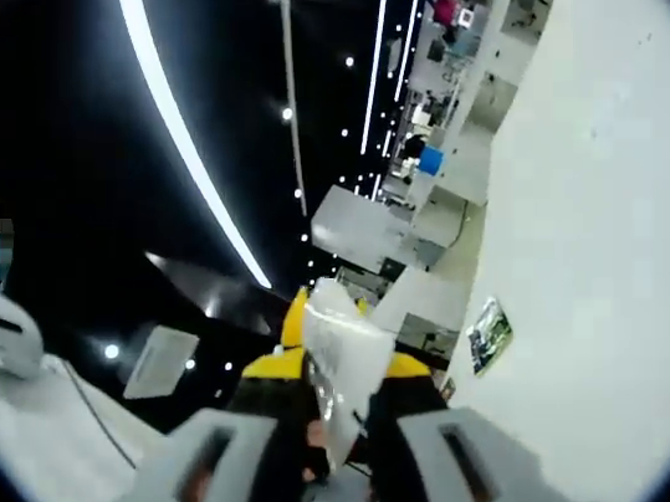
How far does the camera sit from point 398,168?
17.139ft

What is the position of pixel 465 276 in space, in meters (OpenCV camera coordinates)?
(1.471, 0.304, 2.679)

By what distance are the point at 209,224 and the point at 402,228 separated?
2.997 meters

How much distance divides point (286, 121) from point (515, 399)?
353.9 centimetres

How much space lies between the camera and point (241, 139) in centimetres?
258.2

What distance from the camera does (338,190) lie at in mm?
5338

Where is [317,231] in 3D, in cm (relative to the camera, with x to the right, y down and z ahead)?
(-34.7, -38.4, 518.9)

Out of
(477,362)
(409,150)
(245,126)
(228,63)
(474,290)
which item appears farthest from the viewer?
(409,150)

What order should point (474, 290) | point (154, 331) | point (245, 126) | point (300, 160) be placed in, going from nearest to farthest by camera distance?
point (474, 290) → point (154, 331) → point (245, 126) → point (300, 160)

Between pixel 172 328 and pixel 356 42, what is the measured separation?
4976 millimetres

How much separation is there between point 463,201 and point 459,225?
1.400ft

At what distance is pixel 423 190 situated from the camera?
3.318 meters

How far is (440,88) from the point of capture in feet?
15.988

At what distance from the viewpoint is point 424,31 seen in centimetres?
424.8

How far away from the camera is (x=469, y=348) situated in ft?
1.607

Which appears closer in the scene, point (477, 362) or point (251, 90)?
point (477, 362)

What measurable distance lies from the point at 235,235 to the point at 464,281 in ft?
8.563

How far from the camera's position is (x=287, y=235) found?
4.637 m

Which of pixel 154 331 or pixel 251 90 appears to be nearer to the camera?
pixel 154 331

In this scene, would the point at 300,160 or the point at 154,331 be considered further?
the point at 300,160

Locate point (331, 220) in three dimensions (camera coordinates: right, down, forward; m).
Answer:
(-0.073, -0.598, 5.099)

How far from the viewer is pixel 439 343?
82.74 inches

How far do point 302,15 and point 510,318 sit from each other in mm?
3489
